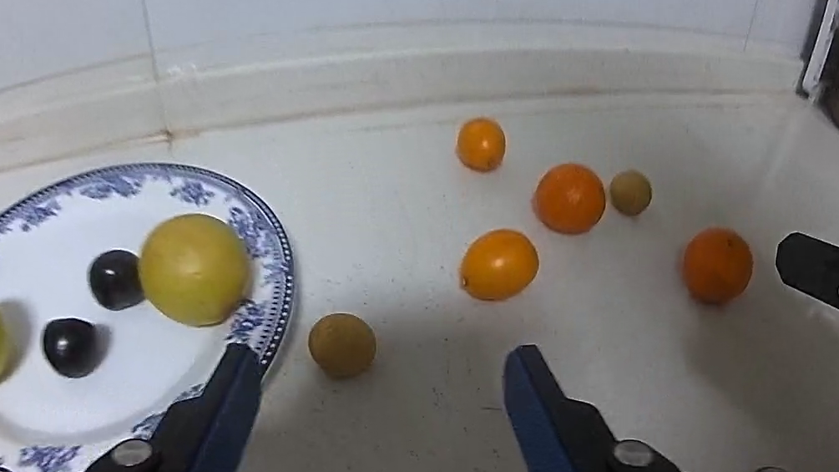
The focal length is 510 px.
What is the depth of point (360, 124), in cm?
37.0
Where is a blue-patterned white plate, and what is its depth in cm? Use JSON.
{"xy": [42, 423], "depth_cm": 17.5}
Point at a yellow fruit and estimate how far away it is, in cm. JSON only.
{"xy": [194, 261], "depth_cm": 20.0}
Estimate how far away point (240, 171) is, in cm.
32.4
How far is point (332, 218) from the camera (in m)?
0.29
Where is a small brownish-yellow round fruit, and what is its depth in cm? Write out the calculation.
Position in the image: (343, 343)
Opposite edges: (308, 346), (376, 346)
Apparent span = 376 − 308 = 68 px
Physical span ≈ 2.7 cm
Distance = focal length × physical span / apparent span = 510 × 2.7 / 68 = 20.2 cm
